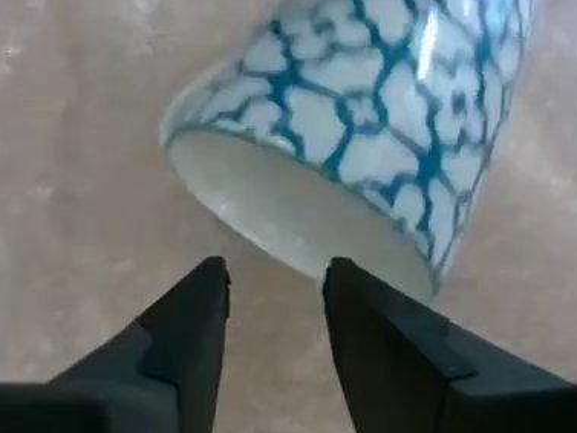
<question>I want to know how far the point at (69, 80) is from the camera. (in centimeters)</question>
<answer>It's 15.3 cm away.</answer>
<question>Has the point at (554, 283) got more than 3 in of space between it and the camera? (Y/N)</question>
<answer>Y</answer>
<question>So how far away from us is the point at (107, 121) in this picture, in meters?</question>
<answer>I'd estimate 0.152 m.</answer>
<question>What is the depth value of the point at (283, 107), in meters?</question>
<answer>Depth: 0.101 m.</answer>
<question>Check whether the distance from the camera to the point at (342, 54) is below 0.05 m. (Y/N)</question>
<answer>N</answer>
